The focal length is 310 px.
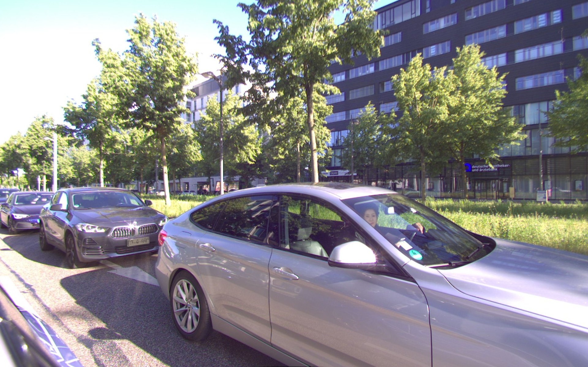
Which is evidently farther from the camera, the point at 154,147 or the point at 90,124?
the point at 154,147

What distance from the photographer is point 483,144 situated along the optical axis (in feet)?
83.0

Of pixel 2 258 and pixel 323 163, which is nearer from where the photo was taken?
pixel 2 258

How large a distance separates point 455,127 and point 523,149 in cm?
2523

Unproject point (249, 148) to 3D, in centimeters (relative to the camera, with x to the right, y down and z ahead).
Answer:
(-415, -351, 3198)

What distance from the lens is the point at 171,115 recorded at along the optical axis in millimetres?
15355

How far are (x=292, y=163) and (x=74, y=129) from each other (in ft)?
73.4

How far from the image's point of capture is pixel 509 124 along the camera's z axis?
2709 cm

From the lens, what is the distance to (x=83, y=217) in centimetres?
567

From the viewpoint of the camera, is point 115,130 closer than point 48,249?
No

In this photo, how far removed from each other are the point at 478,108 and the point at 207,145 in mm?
25860

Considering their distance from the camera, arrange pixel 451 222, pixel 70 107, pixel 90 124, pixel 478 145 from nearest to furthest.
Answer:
pixel 451 222 < pixel 70 107 < pixel 90 124 < pixel 478 145

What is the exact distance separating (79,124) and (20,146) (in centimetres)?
2774

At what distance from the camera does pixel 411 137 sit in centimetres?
1792

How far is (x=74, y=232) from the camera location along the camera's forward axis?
5537mm

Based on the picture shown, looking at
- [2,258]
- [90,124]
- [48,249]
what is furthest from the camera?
[90,124]

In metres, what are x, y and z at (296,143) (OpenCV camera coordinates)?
(0.60, -3.19, 25.81)

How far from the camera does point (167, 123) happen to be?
51.6ft

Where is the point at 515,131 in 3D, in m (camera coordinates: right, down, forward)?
(20.12, -4.42, 27.22)

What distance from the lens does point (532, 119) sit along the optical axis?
3501 cm

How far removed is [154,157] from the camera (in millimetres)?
39087

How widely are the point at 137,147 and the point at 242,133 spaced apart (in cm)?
1928

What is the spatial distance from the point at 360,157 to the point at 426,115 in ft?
45.5
